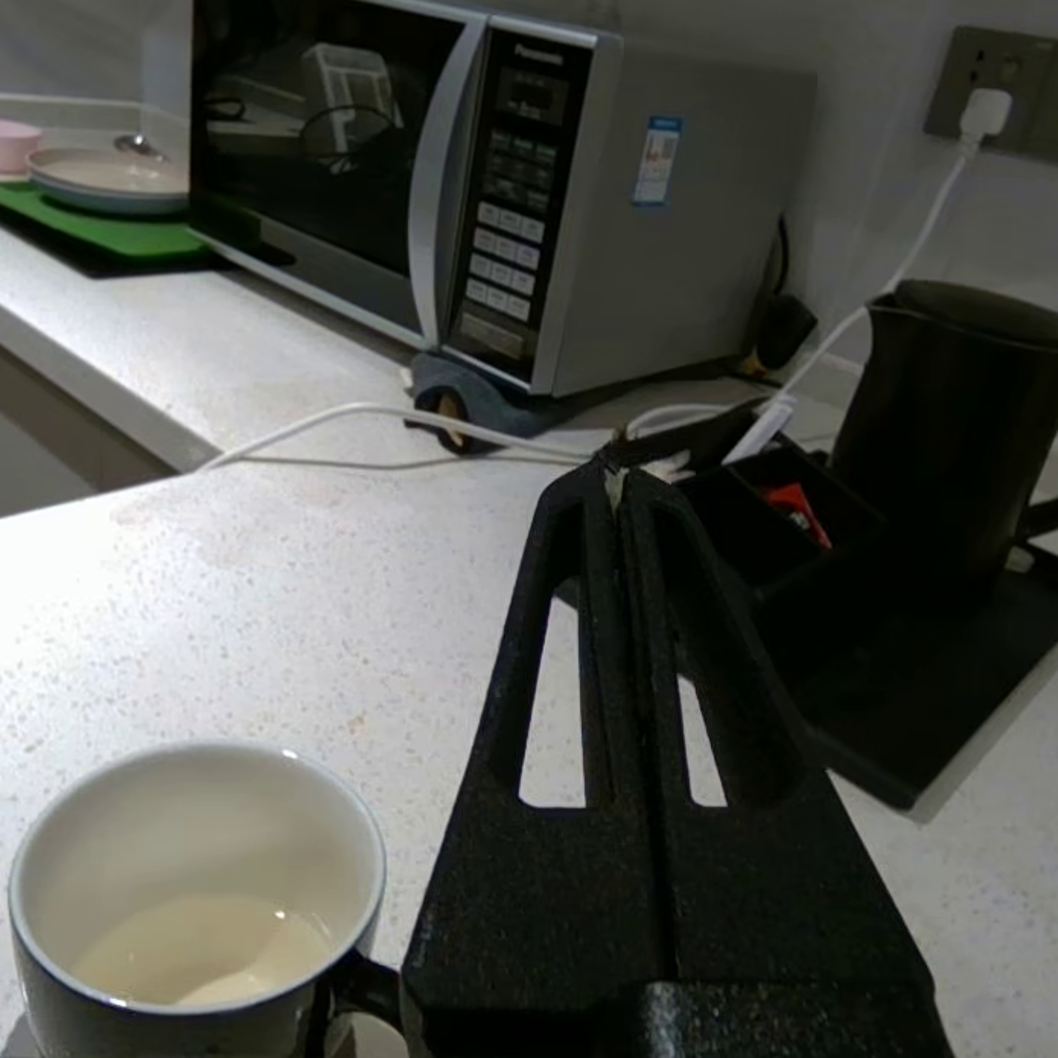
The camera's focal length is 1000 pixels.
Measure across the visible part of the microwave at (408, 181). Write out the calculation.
True size ≈ 55.8 cm
Edges: (193, 141), (771, 251)
Size in pixels = √((771 - 193)² + (251 - 141)²) = 588 px
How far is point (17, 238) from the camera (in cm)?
99.8
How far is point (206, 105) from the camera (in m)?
0.92
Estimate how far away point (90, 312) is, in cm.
84.8
